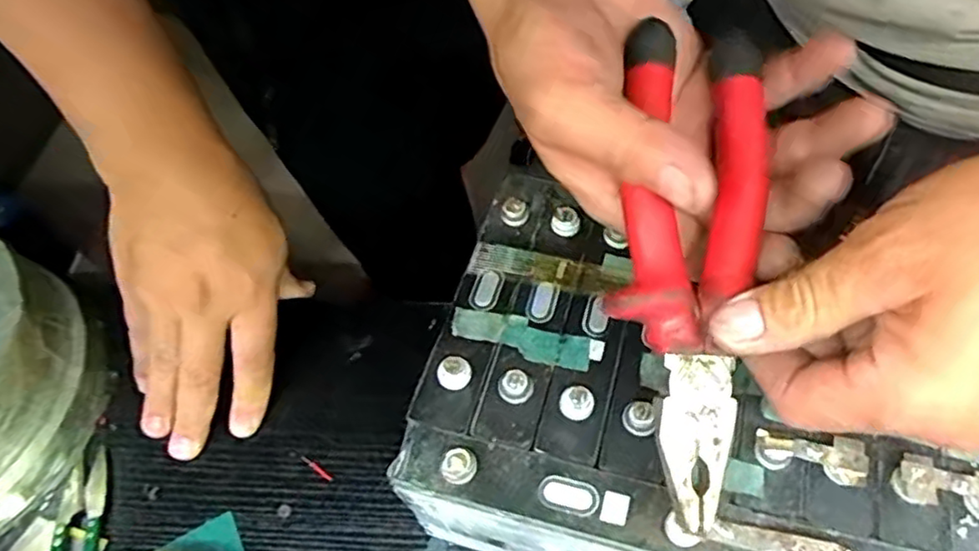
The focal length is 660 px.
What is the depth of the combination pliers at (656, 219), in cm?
25.8
